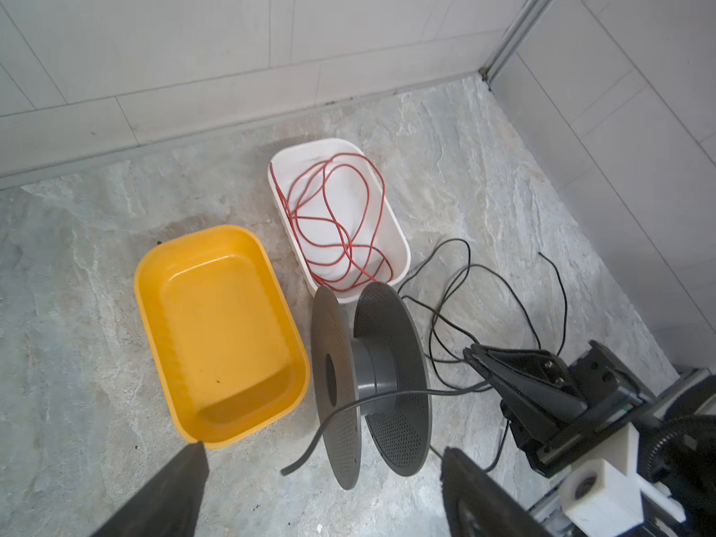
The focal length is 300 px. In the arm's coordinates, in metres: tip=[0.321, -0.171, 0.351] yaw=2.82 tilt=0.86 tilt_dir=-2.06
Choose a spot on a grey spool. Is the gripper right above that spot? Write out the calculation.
Grey spool: at (365, 364)
Going straight down, the gripper lands at: (271, 424)
Error right in the image ≈ 0.087 m
Error up in the image ≈ 0.055 m
Image right, in the arm's axes = (cos(yaw), sin(yaw)) = (cos(2.82), sin(2.82)) = (-0.949, 0.316)
Image up, in the arm's axes = (-sin(yaw), cos(yaw)) = (-0.316, -0.949)
Move = error right * image right + error up * image up = 0.087 * (-0.949, 0.316) + 0.055 * (-0.316, -0.949) = (-0.100, -0.025) m
New position = tip + move = (0.321, -0.171) + (-0.100, -0.025) = (0.221, -0.196) m
Length of the move = sqrt((-0.100)^2 + (-0.025)^2) = 0.103 m
Lined up (within 0.02 m)? 0.103 >= 0.02, so no
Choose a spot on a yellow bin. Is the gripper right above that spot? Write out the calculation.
Yellow bin: at (222, 332)
Going straight down, the gripper lands at: (271, 424)
Error right in the image ≈ -0.075 m
Error up in the image ≈ 0.111 m
Image right, in the arm's axes = (cos(yaw), sin(yaw)) = (cos(2.82), sin(2.82)) = (-0.949, 0.316)
Image up, in the arm's axes = (-sin(yaw), cos(yaw)) = (-0.316, -0.949)
Move = error right * image right + error up * image up = -0.075 * (-0.949, 0.316) + 0.111 * (-0.316, -0.949) = (0.036, -0.129) m
New position = tip + move = (0.321, -0.171) + (0.036, -0.129) = (0.357, -0.300) m
Length of the move = sqrt(0.036^2 + (-0.129)^2) = 0.134 m
Lined up (within 0.02 m)? 0.134 >= 0.02, so no
